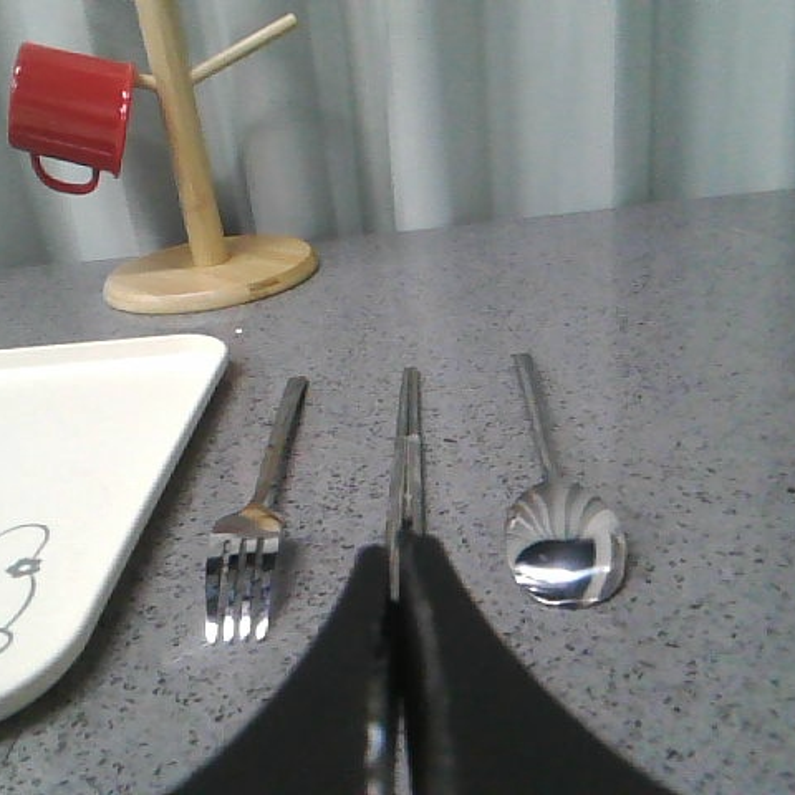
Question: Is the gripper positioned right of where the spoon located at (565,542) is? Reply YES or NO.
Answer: NO

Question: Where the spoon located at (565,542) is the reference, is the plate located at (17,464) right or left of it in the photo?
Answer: Left

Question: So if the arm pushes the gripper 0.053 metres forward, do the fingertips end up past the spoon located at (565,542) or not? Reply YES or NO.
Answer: NO

